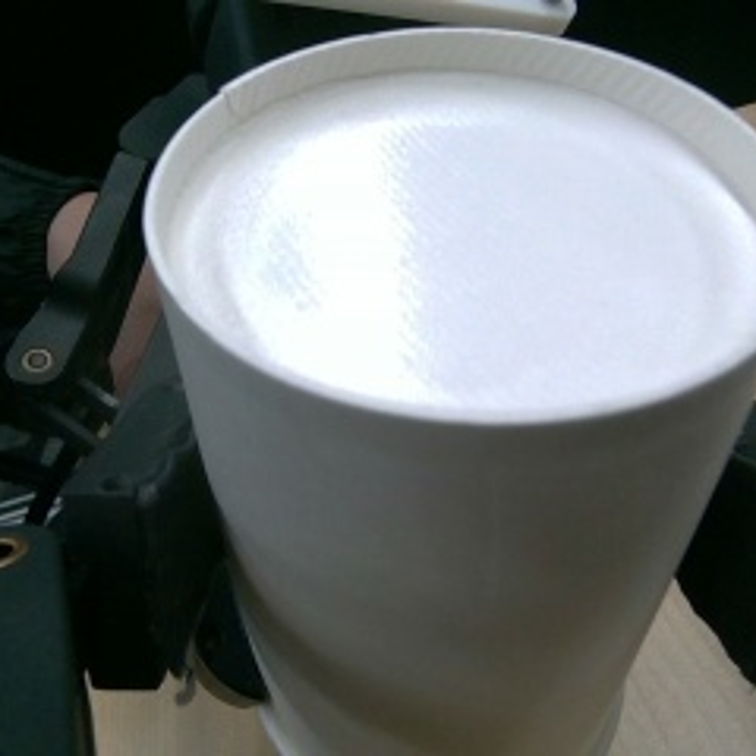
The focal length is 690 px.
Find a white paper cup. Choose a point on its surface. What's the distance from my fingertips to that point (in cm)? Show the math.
Where the fingertips would meet: pixel (433, 430), depth ≈ 11.2 cm
White paper cup: pixel (480, 231), depth ≈ 6.4 cm
Forward = object depth - fingertip depth = 6.4 - 11.2 = -4.8 cm
Right of the fingertips ≈ 0.1 cm
Down from the fingertips ≈ -2.2 cm
Distance = √(forward² + right² + down²) = √((-4.8)² + 0.1² + (-2.2)²) = 5.3 cm
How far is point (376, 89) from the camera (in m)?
0.076
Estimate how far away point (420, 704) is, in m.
0.073
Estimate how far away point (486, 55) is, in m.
0.077
